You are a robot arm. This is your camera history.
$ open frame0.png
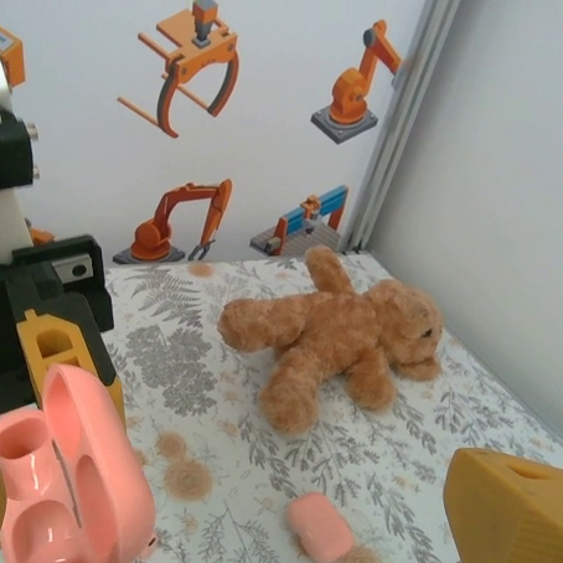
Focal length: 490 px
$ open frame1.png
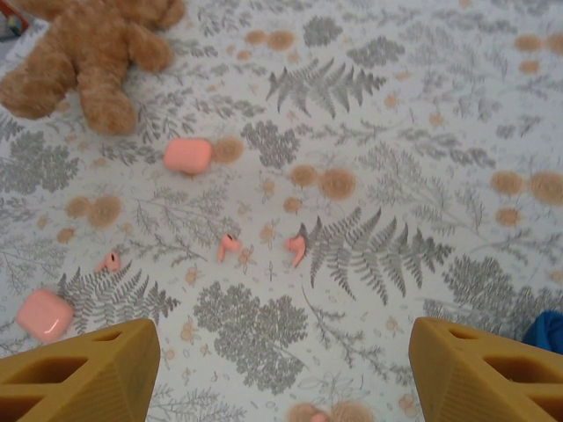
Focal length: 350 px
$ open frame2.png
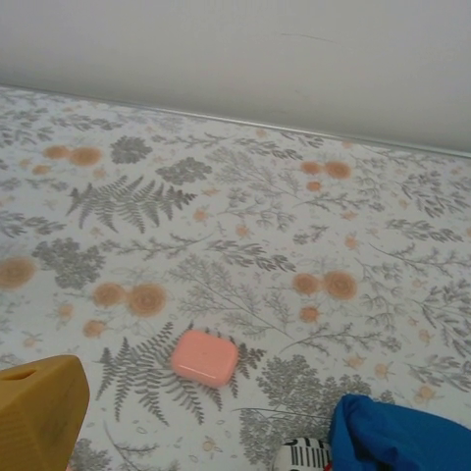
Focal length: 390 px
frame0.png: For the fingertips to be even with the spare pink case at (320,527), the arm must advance 226 millimetres.
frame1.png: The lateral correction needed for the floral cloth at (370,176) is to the right.
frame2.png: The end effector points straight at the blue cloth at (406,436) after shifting 106 millimetres right and 221 millimetres down.
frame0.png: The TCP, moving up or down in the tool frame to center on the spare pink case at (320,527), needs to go 301 millimetres down.
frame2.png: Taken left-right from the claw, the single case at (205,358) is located 70 millimetres left.
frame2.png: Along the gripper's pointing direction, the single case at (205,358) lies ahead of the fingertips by 202 millimetres.
